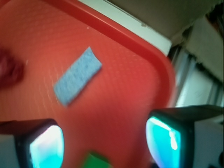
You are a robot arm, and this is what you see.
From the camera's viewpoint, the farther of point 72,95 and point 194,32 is point 194,32.
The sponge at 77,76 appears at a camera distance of 134 mm.
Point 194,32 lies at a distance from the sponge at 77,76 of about 207 mm.
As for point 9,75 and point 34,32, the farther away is point 34,32.
